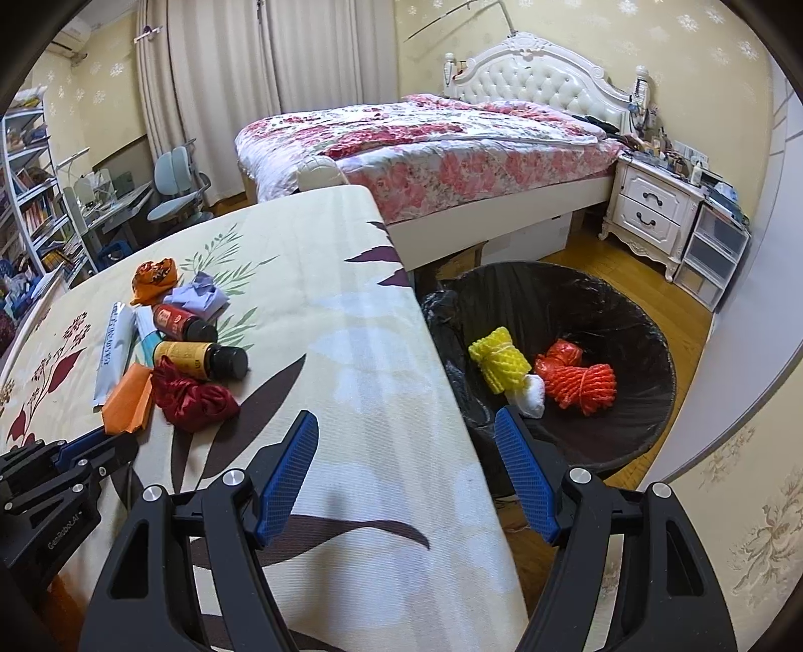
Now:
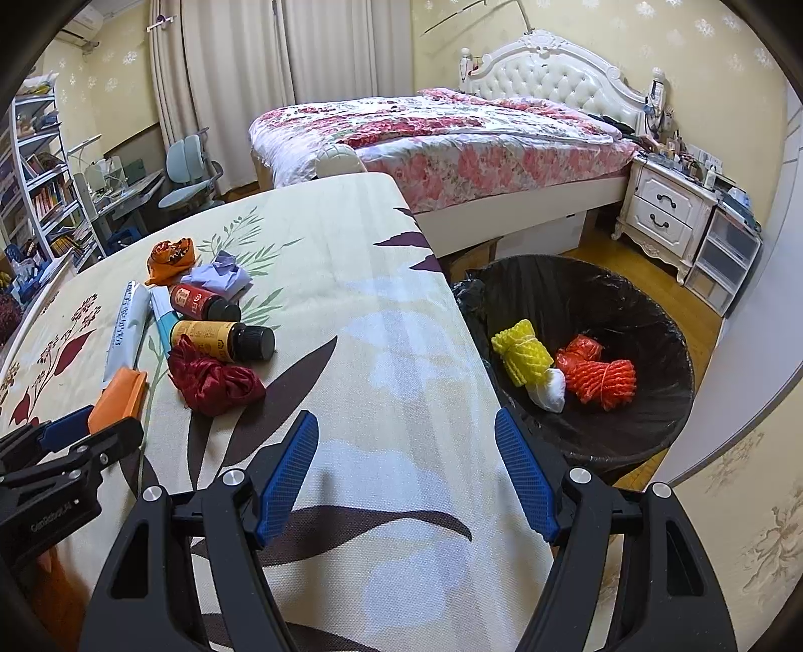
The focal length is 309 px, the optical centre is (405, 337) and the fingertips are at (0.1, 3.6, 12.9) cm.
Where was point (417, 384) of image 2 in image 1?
[379, 400]
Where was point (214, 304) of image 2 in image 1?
[192, 324]
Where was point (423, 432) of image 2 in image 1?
[383, 446]
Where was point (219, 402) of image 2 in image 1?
[196, 419]
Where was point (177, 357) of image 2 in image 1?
[159, 376]
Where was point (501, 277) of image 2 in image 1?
[478, 285]
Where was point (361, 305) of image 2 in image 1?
[328, 323]
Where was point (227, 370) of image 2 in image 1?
[203, 389]
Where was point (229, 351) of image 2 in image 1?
[205, 371]
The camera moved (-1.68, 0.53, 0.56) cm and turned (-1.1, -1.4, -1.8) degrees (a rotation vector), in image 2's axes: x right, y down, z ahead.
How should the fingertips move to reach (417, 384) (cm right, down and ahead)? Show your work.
Match in image 1: (379, 400)
Lens distortion: small
Corrected for the turn = (379, 400) rotated by (1.1, 1.4, 1.8) degrees = (385, 393)
Disparity in x = 385 - 417 = -32 px
Pixels from centre = 385 - 405 = -20 px
Depth = (focal length * move right - pixels from centre * move ahead) / disparity = (309 * (-1.68) - (-20) * 0.56) / (-32) = (-519.12 - (-11.2)) / (-32) = -507.92 / (-32) = 15.9 cm
Right of the camera = (x - centre x) * depth / focal length = (417 - 405) * 15.9 / 309 = 0.6 cm
Down from the camera = (y - centre y) * depth / focal length = (384 - 337) * 15.9 / 309 = 2.4 cm
Offset = (right, down, depth) - fingertips = (0.6, 2.4, 15.9) - (0.1, 3.6, 12.9) = (0.5, -1.2, 3.0) cm
Would closing now pinch that exact spot? no
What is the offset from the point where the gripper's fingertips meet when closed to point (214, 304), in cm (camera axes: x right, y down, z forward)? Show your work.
Match in image 1: (192, 324)
Lens distortion: too large to triangulate
Estimated depth: about 17.1 cm
Right of the camera: about -12.4 cm
Down from the camera: about -2.2 cm
Offset = (right, down, depth) - fingertips = (-12.4, -2.2, 17.1) - (0.1, 3.6, 12.9) = (-12.5, -5.8, 4.2) cm
Would closing now pinch that exact spot? no
